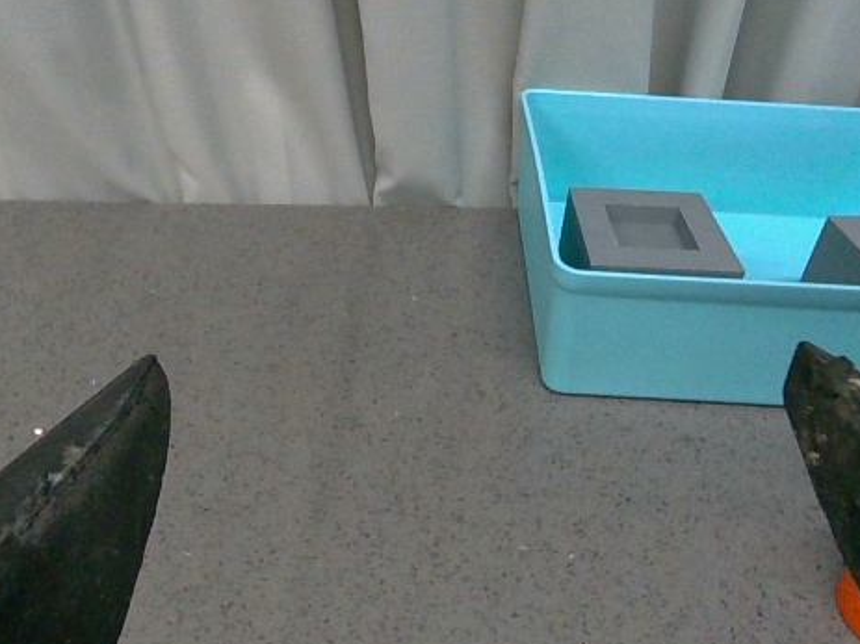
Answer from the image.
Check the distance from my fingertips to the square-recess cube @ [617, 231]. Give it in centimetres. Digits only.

40.2

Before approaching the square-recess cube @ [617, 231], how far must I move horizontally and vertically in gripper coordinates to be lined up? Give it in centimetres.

13.3 right; 16.9 down

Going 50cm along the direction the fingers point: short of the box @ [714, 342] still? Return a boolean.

false

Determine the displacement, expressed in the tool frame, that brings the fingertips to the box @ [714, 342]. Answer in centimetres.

17.0 right; 19.3 down; 25.3 forward

